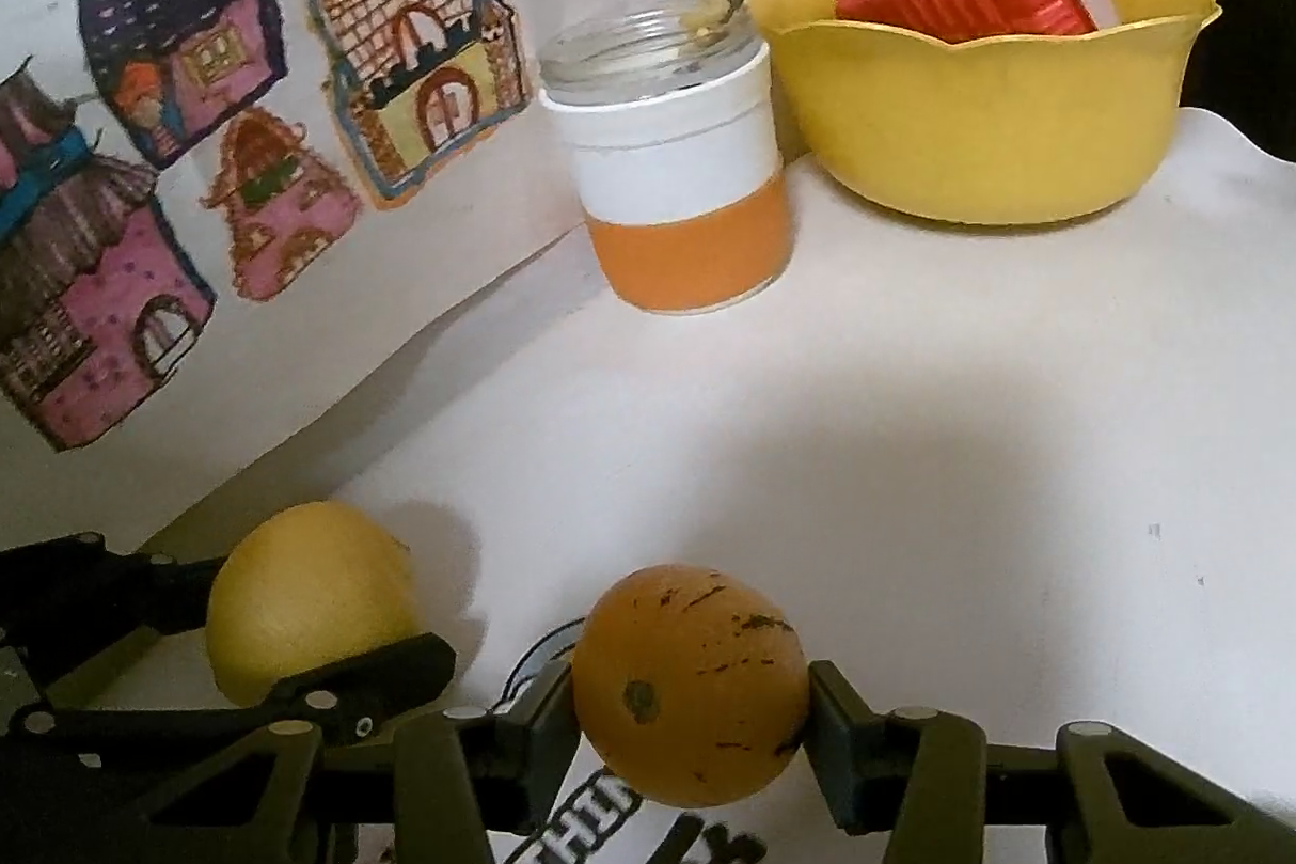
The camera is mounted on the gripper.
When shrinking the frame from the right edge only, which survives the crop longest, the yellow fruit @ <316, 588> or the speckled orange fruit @ <690, 670>? the yellow fruit
Is the x-value of the yellow fruit @ <316, 588> larger than that of the speckled orange fruit @ <690, 670> in the image? no
